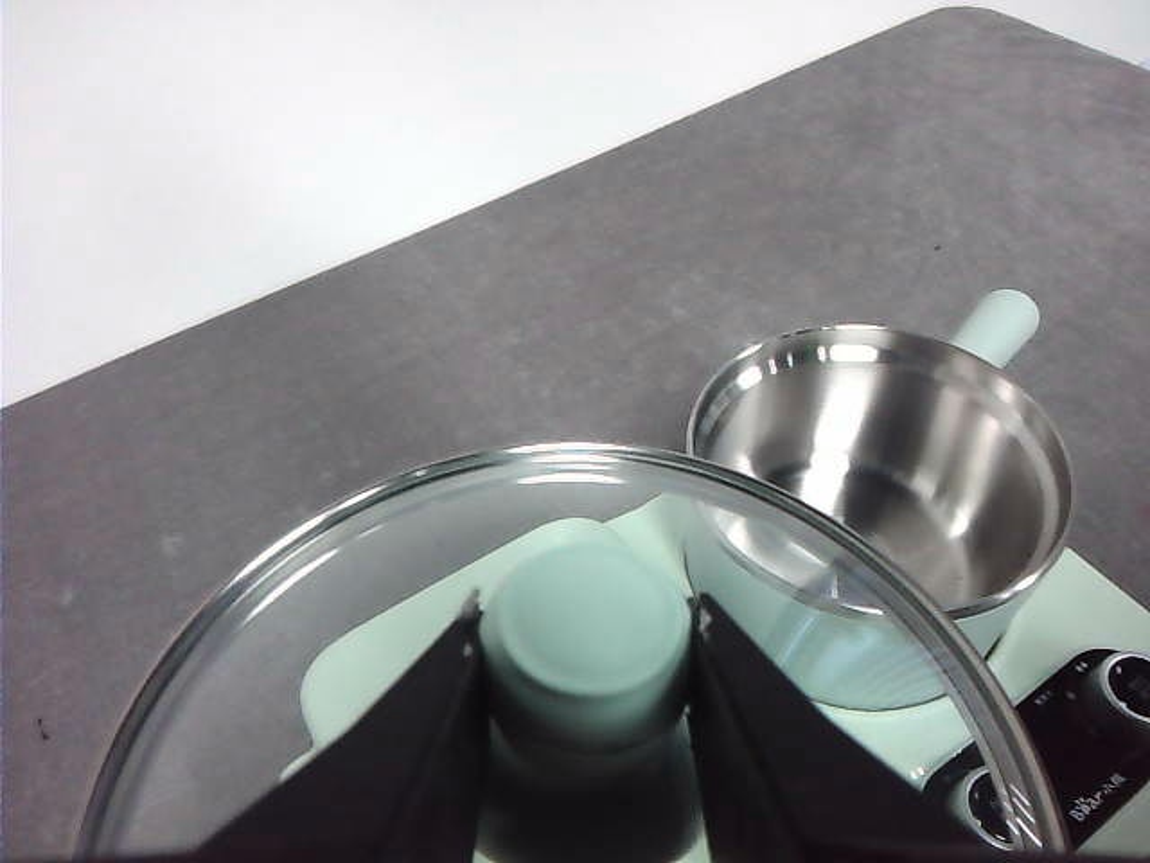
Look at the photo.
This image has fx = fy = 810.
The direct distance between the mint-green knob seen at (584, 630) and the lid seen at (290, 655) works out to 3.4in.
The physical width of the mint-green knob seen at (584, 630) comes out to 1.0in.
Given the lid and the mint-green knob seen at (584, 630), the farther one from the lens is the lid.
